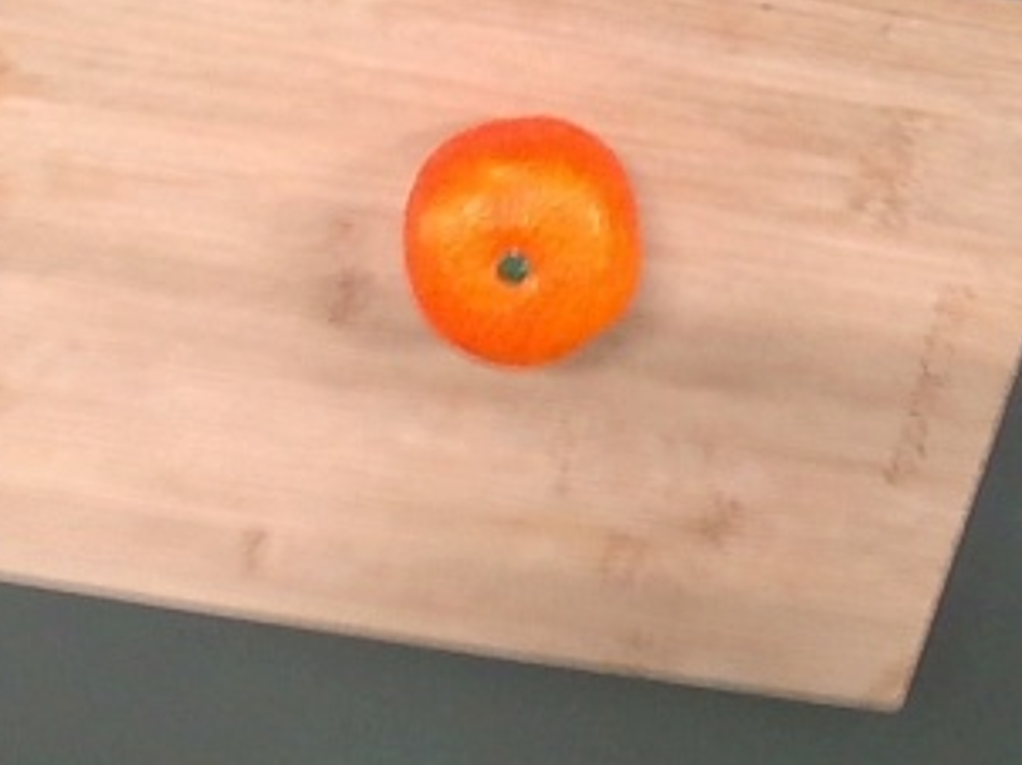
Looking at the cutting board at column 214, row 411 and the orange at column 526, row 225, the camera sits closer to the orange.
